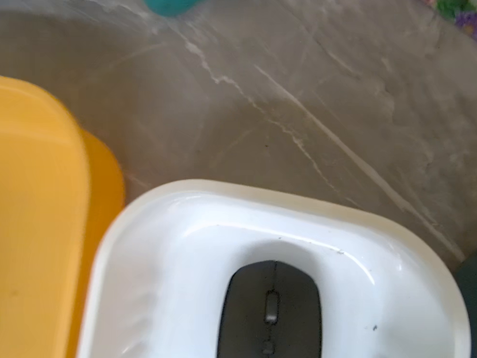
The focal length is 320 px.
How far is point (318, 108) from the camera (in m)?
0.192
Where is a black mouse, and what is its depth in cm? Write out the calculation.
Pixel: (268, 355)
Edges: (218, 346), (320, 356)
Apparent size = sqrt((320 - 218)**2 + (356 - 346)**2) = 102 px
Real size ~ 5.0 cm
Distance = focal length * real size / apparent size = 320 * 5.0 / 102 = 15.7 cm
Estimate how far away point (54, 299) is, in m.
0.218
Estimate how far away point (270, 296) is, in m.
0.161
